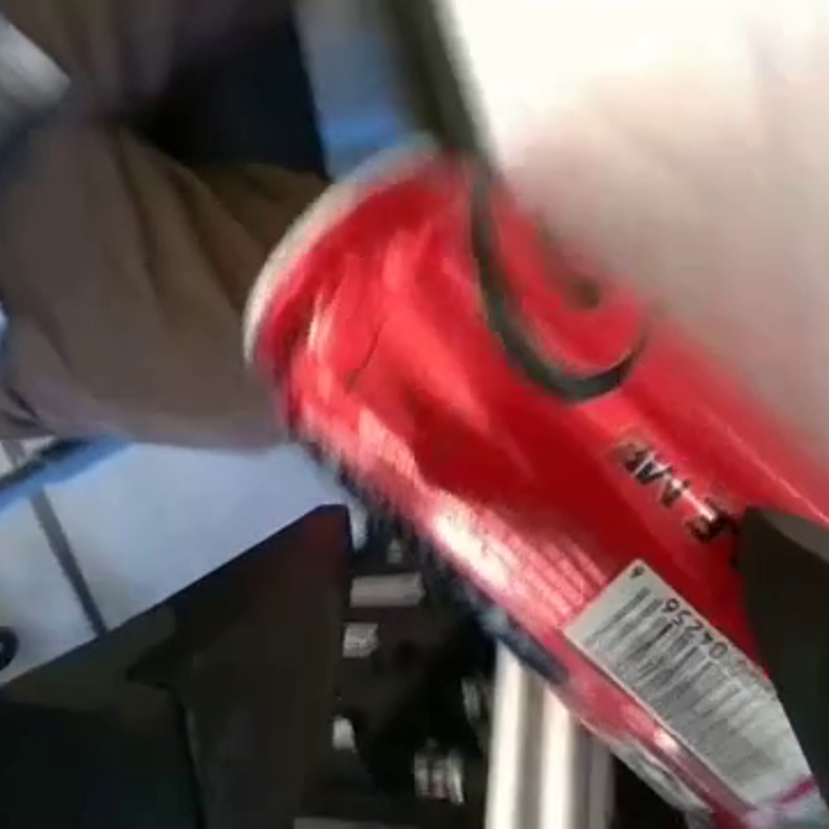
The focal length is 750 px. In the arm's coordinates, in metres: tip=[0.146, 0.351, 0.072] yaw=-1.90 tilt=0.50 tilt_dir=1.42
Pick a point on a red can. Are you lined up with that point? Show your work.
Red can: at (535, 507)
Going straight down, the gripper lands at: (567, 535)
Gap right in the image ~ -0.005 m
Gap up in the image ~ 0.003 m
Image right, in the arm's axes = (cos(yaw), sin(yaw)) = (cos(-1.90), sin(-1.90)) = (-0.323, -0.946)
Image up, in the arm's axes = (-sin(yaw), cos(yaw)) = (0.946, -0.323)
Move = gap right * image right + gap up * image up = -0.005 * (-0.323, -0.946) + 0.003 * (0.946, -0.323) = (0.004, 0.004) m
Goal = tip + move = (0.146, 0.351) + (0.004, 0.004) = (0.150, 0.355) m
Distance to move = sqrt(0.004**2 + 0.004**2) = 0.006 m
Lined up (within 0.02 m)? 0.006 < 0.02, so yes
